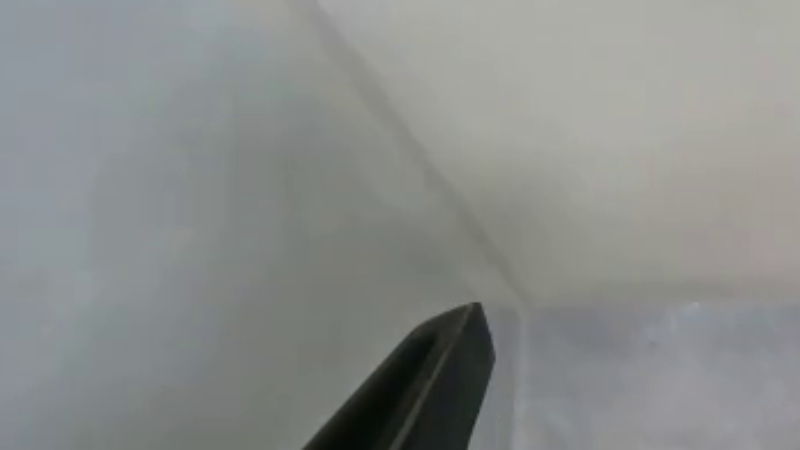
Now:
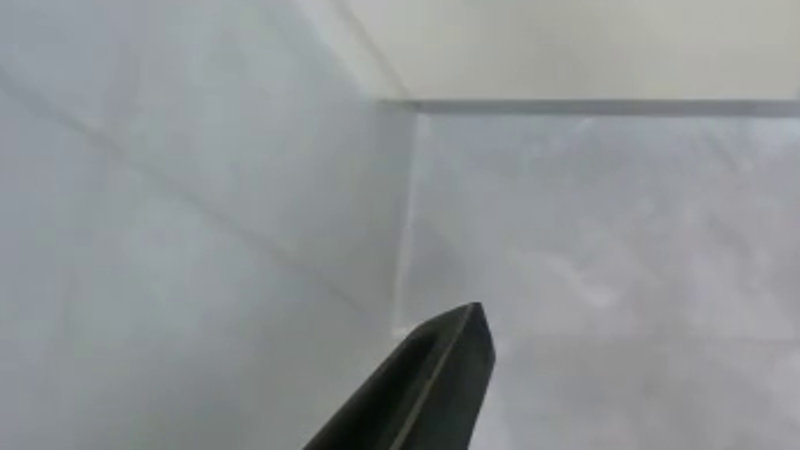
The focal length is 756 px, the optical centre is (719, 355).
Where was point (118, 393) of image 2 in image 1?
out of view
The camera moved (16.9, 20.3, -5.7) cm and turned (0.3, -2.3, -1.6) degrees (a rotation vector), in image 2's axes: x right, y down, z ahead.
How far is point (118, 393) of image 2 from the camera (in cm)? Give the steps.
Match in image 1: out of view, so can't triangulate
Estimated depth ≈ 45.2 cm
